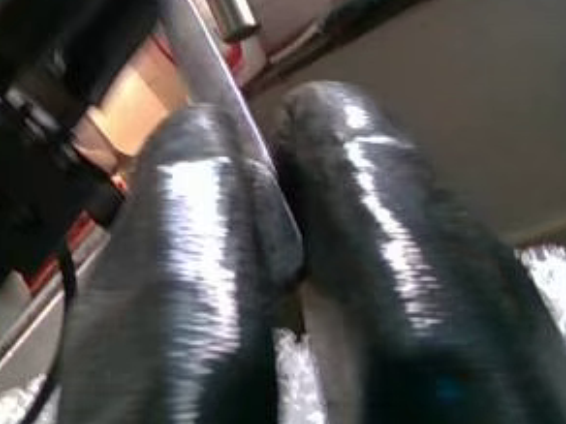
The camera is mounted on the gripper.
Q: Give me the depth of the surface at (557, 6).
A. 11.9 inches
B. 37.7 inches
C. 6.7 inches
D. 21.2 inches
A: D
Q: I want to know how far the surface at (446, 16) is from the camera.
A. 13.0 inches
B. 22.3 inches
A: B
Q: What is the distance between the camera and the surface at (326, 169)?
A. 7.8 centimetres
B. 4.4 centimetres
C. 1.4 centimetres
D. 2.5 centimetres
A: A
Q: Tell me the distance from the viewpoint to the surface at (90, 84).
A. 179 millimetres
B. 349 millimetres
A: A
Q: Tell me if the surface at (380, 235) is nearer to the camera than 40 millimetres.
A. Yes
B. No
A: B
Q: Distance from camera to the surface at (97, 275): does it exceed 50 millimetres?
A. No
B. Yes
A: B
